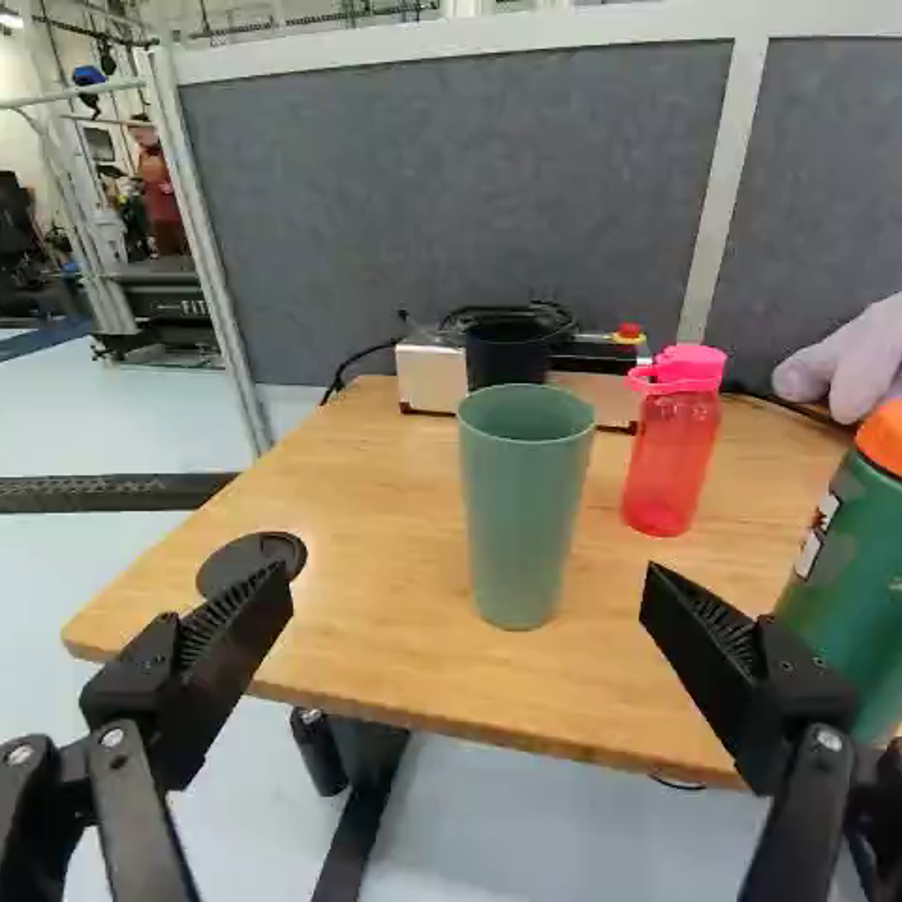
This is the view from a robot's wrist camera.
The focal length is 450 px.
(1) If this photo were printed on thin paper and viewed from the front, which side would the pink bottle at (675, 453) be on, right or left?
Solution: right
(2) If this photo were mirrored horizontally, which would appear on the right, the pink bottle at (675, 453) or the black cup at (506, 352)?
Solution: the black cup
